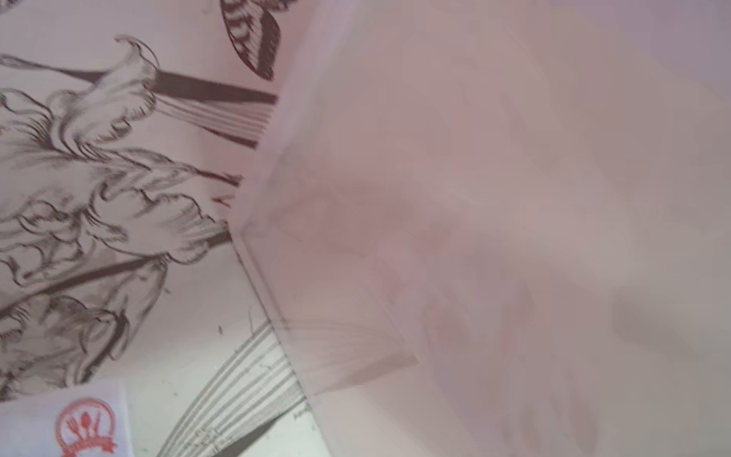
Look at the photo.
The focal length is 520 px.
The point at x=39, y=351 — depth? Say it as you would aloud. Twenty-one centimetres.
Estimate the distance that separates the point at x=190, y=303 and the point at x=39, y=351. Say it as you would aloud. Six centimetres.
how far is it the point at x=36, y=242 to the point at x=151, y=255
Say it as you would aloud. Four centimetres.
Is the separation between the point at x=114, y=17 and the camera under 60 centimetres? Yes.
